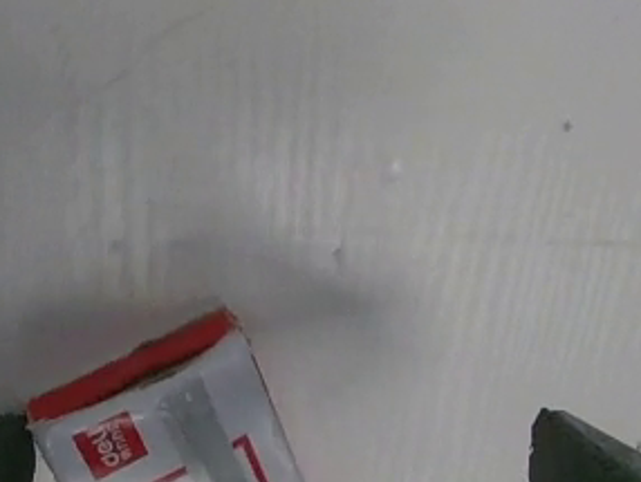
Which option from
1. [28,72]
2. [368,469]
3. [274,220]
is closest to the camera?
[28,72]

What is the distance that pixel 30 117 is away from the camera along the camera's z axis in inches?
5.37

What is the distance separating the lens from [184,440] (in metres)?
0.15

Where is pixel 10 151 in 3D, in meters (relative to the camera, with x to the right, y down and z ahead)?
(-0.048, -0.014, 0.136)

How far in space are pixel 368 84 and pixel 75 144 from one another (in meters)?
0.05

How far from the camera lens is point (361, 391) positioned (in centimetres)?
17.2

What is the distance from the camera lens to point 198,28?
144 millimetres

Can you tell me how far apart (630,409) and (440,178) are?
0.08m

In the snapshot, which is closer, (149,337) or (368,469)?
(149,337)

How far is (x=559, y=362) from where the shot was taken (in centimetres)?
19.0

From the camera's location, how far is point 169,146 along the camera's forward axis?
0.480ft

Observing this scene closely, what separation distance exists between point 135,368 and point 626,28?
114mm

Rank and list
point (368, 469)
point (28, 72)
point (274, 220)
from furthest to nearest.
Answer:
1. point (368, 469)
2. point (274, 220)
3. point (28, 72)

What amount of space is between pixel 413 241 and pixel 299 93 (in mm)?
37

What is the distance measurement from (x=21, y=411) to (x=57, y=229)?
0.03 metres

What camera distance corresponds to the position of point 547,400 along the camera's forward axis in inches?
7.54

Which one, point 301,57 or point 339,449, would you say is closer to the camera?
point 301,57

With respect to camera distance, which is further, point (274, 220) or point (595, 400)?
point (595, 400)

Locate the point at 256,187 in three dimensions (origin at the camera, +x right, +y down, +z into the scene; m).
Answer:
(-0.011, -0.009, 0.154)

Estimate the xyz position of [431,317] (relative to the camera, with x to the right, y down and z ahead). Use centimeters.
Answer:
(2.2, 1.5, 17.5)

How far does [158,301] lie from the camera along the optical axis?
151 mm

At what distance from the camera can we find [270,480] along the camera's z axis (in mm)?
155

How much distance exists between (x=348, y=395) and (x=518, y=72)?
6.9 cm
